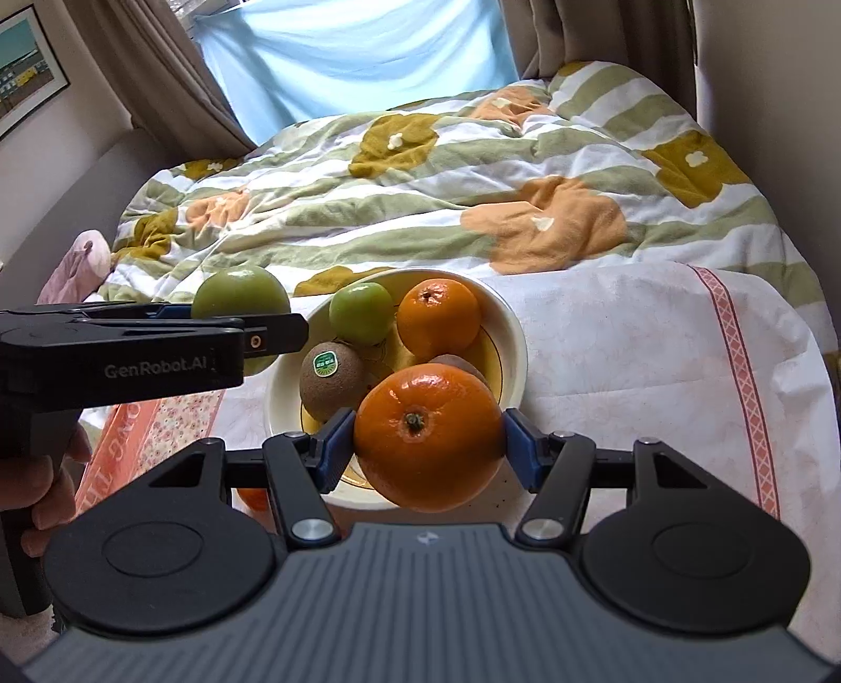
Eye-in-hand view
Input: I'm curious how wide the large orange located at <427, 432> is. Answer in mm.
Output: 49 millimetres.
